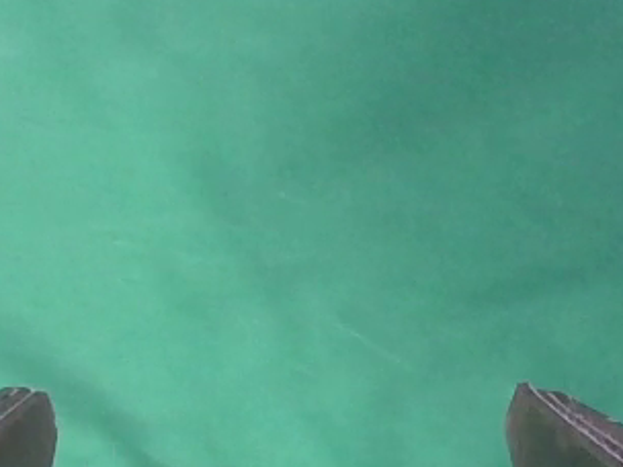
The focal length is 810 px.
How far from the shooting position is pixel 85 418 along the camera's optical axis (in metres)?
0.291

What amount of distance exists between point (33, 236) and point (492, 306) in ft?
0.522

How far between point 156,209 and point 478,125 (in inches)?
4.27

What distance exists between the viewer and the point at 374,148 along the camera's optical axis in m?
0.265

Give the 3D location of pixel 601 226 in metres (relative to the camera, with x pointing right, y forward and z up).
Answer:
(0.096, 0.273, 0.002)

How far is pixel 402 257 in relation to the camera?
10.83 inches

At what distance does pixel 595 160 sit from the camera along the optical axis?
266 millimetres

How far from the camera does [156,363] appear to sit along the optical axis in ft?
0.936

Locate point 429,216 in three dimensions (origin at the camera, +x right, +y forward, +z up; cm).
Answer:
(3.9, 27.1, 0.5)

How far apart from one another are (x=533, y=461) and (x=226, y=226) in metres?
0.156

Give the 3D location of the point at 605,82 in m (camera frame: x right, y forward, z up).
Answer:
(0.092, 0.259, 0.047)

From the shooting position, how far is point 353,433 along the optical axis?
29.4 centimetres

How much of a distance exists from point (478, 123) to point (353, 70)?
0.143 feet

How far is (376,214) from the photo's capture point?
0.271m

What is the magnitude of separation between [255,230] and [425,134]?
0.209ft

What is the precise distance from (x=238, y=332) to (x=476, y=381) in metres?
0.087

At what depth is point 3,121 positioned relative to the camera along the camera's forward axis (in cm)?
26.1

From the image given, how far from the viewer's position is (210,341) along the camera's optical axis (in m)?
0.283
